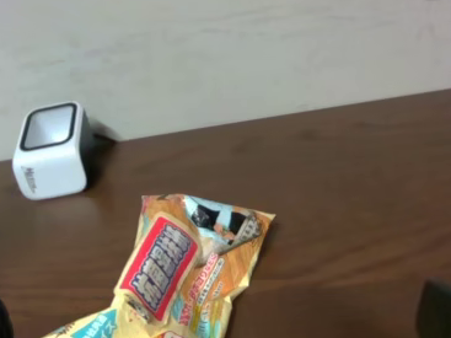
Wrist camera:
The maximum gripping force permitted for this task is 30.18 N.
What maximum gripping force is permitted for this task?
30.18 N
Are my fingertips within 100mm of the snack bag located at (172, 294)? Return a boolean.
False
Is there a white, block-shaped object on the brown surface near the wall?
Yes, there is.
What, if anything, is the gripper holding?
Nothing.
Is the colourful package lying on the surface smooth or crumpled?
Crumpled.
